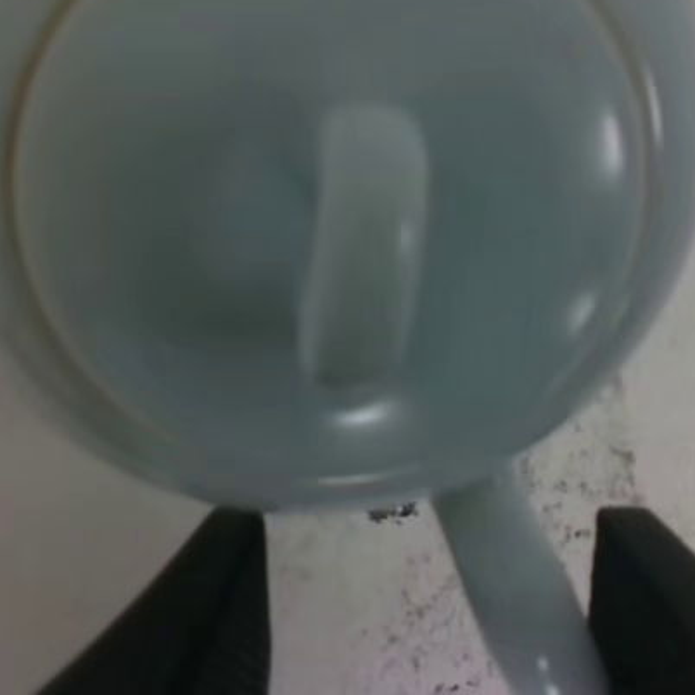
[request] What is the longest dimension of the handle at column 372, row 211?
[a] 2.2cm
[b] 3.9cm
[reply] b
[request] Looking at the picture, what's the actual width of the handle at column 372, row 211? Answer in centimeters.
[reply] 1.5cm
